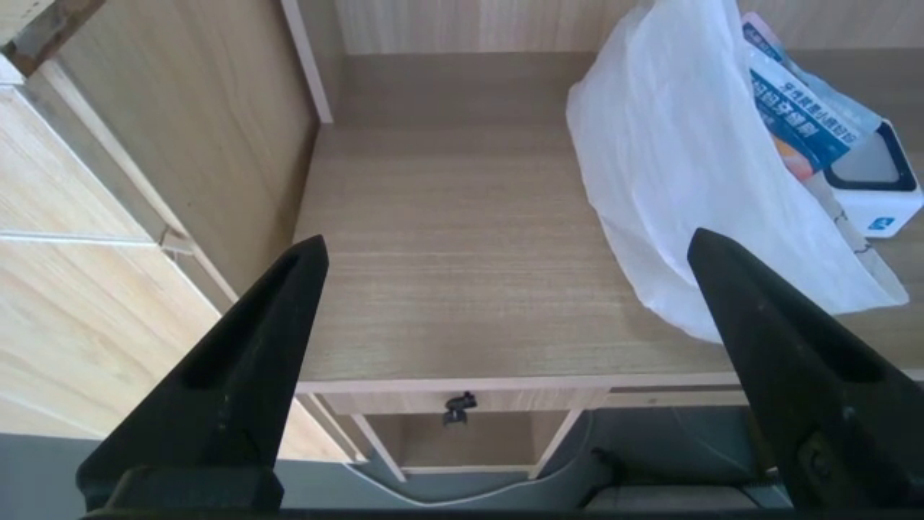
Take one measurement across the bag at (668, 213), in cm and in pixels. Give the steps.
Actual size ≈ 15.8 cm
Edges: (610, 248), (776, 151)
Size in the image = √((776 - 610)² + (248 - 151)²) = 192 px
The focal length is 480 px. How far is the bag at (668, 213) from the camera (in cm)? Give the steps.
Depth = focal length × actual size / size in the image = 480 × 15.8 / 192 = 39.5 cm
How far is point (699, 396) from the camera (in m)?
0.483
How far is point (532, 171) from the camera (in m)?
0.515
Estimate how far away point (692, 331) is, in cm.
38.8
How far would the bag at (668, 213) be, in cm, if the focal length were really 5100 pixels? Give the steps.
Depth = focal length × actual size / size in the image = 5100 × 15.8 / 192 = 419.7 cm
